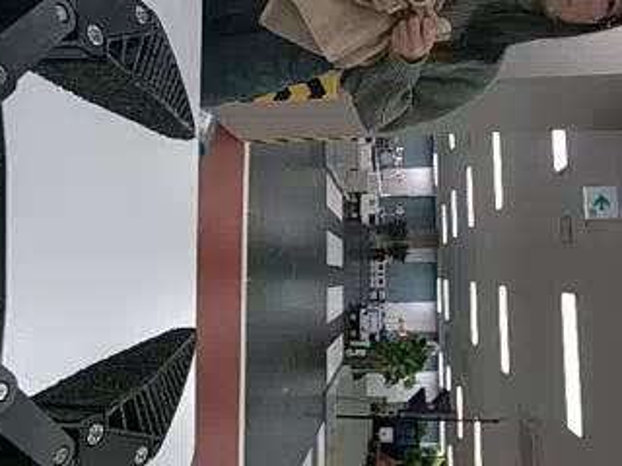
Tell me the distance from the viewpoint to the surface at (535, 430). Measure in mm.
4636 mm from the camera.
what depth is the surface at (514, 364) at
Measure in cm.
About 550.9 cm from the camera.
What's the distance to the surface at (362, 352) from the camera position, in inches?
About 320.5 in from the camera.
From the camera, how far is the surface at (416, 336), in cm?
802.7 cm or so.
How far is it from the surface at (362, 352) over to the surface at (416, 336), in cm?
They're about 109.9 cm apart.
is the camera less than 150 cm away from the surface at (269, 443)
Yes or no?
no
